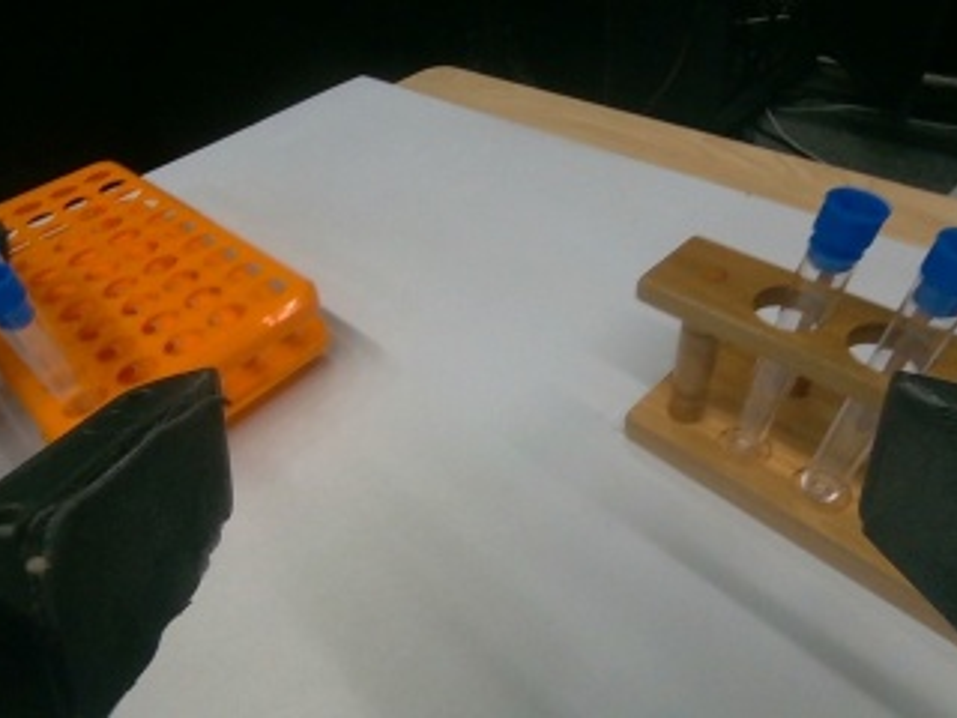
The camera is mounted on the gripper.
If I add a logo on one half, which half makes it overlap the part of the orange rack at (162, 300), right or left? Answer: Left
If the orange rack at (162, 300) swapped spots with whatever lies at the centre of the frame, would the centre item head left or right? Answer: Left
